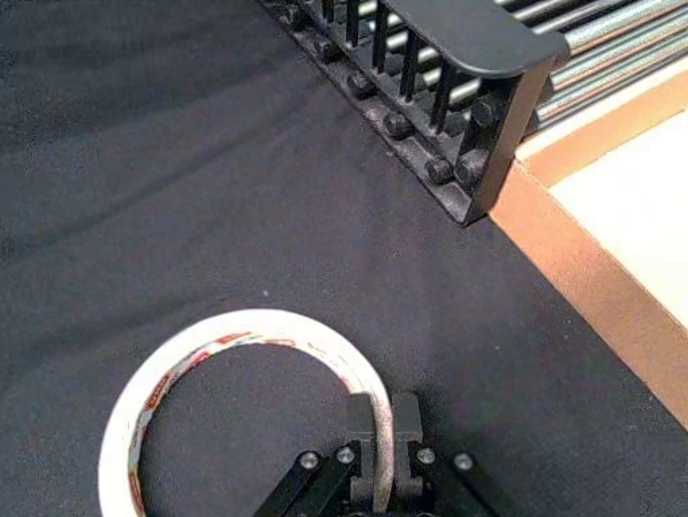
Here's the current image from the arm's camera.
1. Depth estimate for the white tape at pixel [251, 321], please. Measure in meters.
0.192 m
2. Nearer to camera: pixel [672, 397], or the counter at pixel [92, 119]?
pixel [672, 397]
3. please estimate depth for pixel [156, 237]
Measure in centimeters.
22.3 cm
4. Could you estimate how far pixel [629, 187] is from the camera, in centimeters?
23.4 cm
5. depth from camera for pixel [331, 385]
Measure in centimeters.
18.9 cm
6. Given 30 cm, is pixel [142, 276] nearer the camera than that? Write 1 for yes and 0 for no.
1
